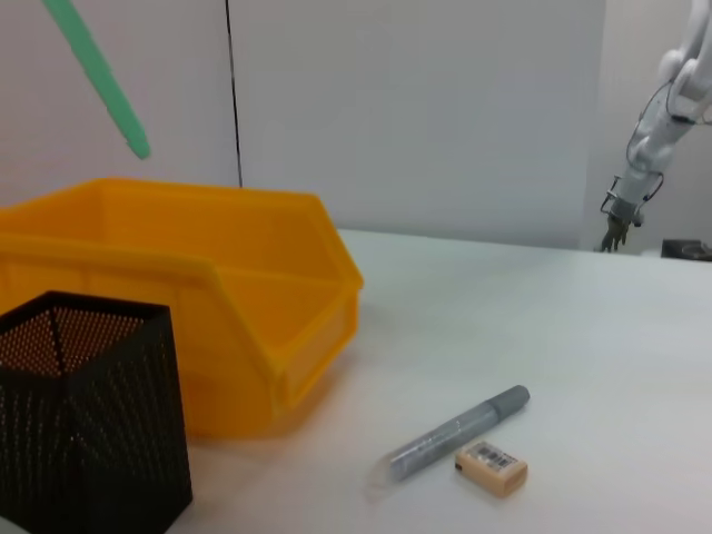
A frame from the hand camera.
[request] Point to a grey stick, then give the depth in centimeters. Answer 'absent' if you can't see it.
[reply] x=457, y=427, 39.9cm
[request] Is there an eraser in view? Write 1 for yes and 0 for no.
[reply] 1
[request] Is the pen holder near x=82, y=423 located more distant from the camera compared to the point at x=605, y=176? Write 1 for yes and 0 for no. Answer 'absent' if you can't see it.
[reply] 0
